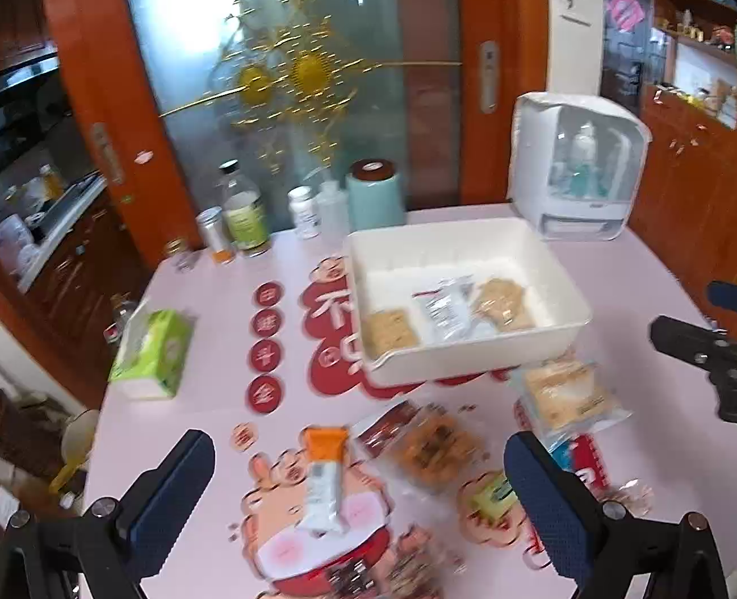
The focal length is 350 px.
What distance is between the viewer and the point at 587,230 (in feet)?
2.049

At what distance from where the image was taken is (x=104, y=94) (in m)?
0.453

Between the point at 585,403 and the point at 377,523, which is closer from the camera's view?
the point at 377,523

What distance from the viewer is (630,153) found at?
19.30 inches

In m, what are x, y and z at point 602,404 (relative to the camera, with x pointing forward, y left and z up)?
(0.350, -0.293, -0.122)

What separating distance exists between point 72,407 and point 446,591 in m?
1.536

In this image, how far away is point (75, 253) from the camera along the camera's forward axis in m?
1.126

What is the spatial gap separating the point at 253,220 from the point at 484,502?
0.593 m

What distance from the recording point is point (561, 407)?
1.213 feet

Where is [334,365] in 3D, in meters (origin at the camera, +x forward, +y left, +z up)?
(0.479, 0.047, -0.091)

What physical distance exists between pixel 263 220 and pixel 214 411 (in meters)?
0.379

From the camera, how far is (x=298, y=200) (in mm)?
650

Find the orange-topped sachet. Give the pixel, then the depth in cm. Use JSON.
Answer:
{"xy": [324, 479], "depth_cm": 34.4}

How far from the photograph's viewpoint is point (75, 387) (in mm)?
979

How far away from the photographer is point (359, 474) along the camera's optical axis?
0.366 metres

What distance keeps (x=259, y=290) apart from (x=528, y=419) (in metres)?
0.485

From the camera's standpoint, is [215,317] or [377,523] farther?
[215,317]
